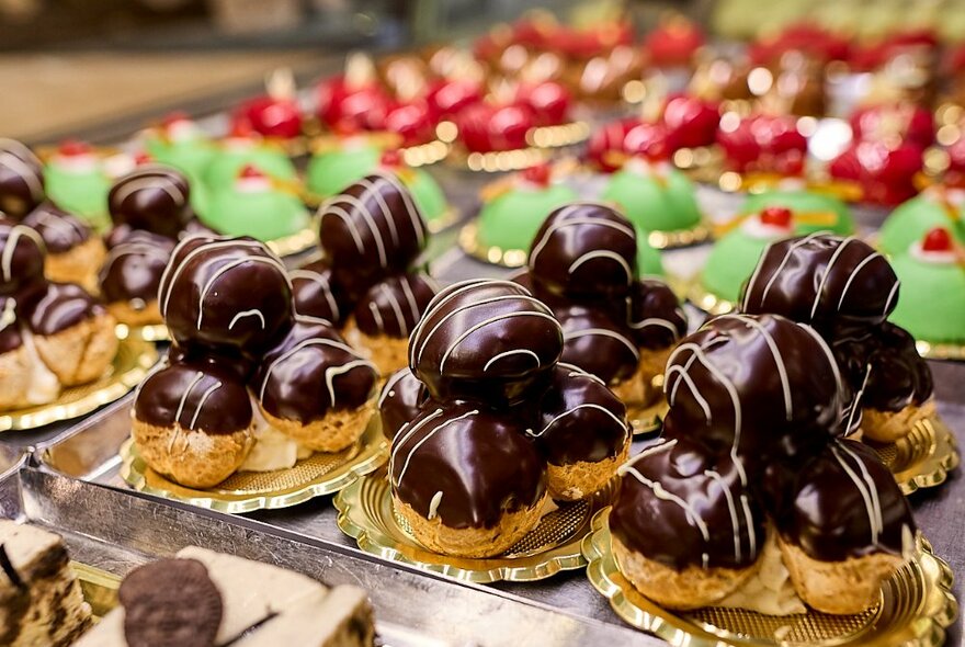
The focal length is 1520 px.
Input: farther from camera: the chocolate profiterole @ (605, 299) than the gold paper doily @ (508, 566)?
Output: Yep.
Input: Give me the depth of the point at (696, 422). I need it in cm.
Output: Looks like 44.9 centimetres.
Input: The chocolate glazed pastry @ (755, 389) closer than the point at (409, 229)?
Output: Yep.
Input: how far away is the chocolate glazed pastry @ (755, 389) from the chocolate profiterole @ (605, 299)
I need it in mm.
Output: Around 130 millimetres.
